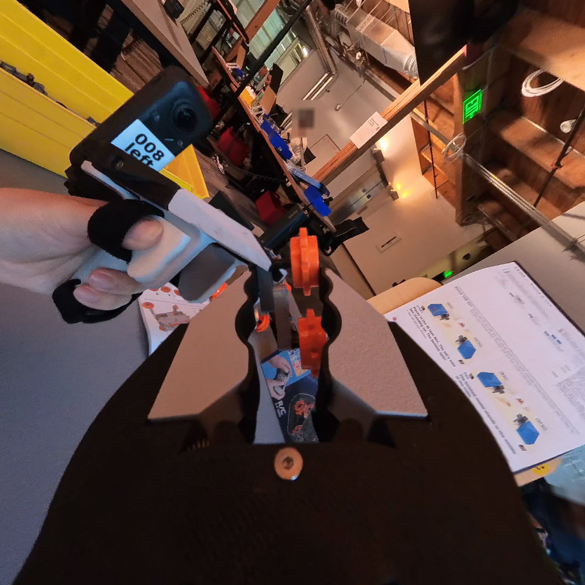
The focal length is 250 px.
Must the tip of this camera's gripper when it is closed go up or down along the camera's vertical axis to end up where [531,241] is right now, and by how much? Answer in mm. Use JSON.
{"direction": "up", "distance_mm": 740}

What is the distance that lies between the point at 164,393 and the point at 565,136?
4986 millimetres

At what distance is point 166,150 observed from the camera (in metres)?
0.206

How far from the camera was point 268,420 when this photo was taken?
401mm

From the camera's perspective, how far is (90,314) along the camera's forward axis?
0.176 meters

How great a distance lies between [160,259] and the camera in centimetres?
13.7

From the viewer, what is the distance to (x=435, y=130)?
4422mm

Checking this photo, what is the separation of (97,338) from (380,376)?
0.318 metres

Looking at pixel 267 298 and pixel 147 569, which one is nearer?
pixel 147 569

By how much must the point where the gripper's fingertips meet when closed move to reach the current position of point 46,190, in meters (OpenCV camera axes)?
(-0.327, -0.123, 0.174)

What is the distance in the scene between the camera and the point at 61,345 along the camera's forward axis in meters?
0.245

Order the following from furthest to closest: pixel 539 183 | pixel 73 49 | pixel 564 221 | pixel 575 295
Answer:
pixel 539 183 → pixel 564 221 → pixel 575 295 → pixel 73 49

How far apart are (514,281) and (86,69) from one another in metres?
0.866

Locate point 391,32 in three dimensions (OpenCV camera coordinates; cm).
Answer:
(147.6, -386.4, 365.2)

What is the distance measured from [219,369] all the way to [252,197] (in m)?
3.626

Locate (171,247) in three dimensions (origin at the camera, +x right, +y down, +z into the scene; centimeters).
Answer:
(-6.8, -2.5, 13.7)

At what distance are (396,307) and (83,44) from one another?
270.5 centimetres

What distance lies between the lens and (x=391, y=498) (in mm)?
45

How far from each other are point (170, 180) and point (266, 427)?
1.242ft

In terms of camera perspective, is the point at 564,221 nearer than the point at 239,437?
No

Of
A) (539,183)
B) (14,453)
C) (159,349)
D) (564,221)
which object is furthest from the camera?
(539,183)

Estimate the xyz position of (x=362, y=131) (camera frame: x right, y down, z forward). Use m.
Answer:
(0.931, -2.157, 3.281)

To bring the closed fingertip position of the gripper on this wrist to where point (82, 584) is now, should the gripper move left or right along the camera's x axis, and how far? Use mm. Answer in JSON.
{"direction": "left", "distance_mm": 30}

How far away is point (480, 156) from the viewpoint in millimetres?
4291

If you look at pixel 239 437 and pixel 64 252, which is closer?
pixel 239 437

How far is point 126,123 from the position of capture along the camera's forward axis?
0.587 feet

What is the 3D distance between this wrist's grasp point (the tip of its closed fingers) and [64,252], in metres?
0.142
